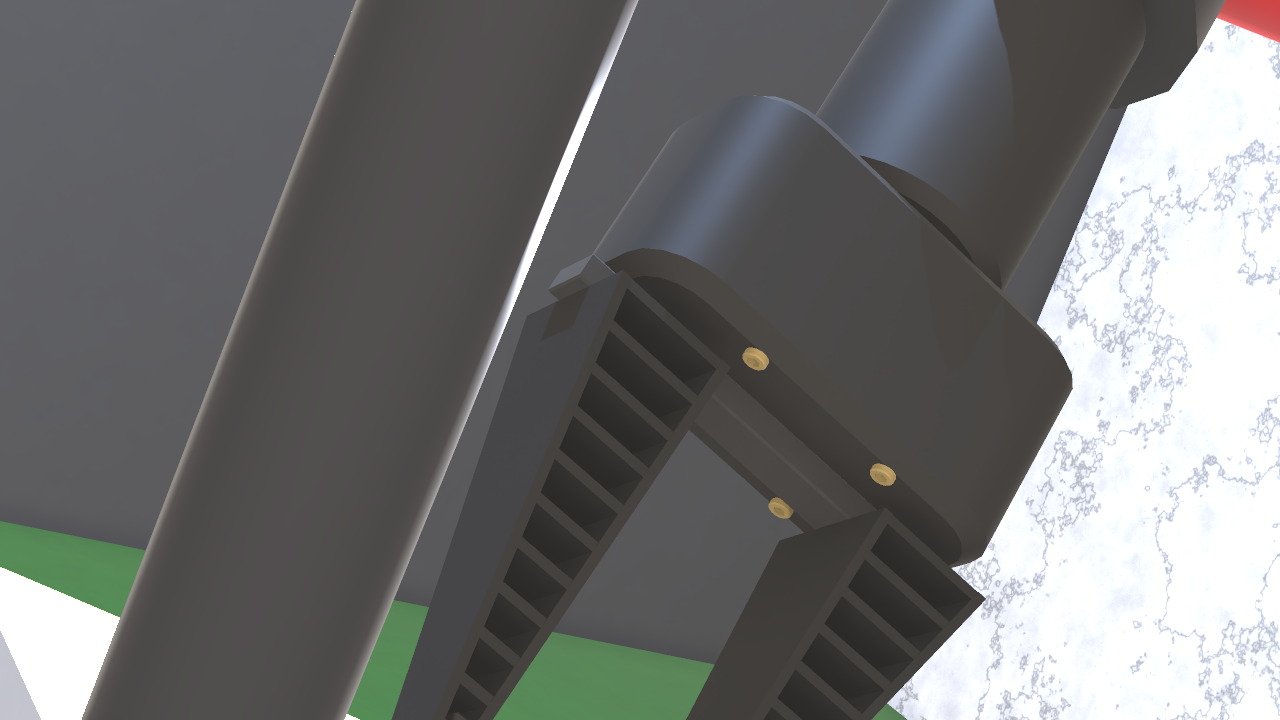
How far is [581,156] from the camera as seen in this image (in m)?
4.124

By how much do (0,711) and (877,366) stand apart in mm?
695

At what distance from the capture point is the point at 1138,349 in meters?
4.412

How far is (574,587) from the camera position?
550 mm

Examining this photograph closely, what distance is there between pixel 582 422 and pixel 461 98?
288 mm

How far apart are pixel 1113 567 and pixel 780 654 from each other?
384.5cm

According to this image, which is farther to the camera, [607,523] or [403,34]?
[403,34]

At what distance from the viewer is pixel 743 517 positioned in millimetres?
4463

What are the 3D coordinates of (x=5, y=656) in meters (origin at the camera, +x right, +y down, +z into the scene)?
(-0.248, 0.116, 1.212)

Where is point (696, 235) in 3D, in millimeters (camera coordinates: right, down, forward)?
(10, -23, 572)

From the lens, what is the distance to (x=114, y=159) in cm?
380.5

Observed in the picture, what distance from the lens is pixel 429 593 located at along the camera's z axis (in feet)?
13.938

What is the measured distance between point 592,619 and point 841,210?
383.2cm

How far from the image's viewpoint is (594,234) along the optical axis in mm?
4176

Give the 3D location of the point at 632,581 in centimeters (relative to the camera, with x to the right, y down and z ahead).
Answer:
(-1.1, 31.4, 440.7)

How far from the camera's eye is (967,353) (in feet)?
1.952

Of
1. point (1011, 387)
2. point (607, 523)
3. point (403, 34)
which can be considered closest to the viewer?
point (607, 523)

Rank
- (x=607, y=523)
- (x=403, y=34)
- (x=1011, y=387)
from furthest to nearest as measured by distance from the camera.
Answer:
(x=403, y=34) → (x=1011, y=387) → (x=607, y=523)

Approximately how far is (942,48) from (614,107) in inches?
138.53

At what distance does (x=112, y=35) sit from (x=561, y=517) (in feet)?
10.775

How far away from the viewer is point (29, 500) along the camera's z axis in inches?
153.92

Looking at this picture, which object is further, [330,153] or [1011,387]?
[330,153]
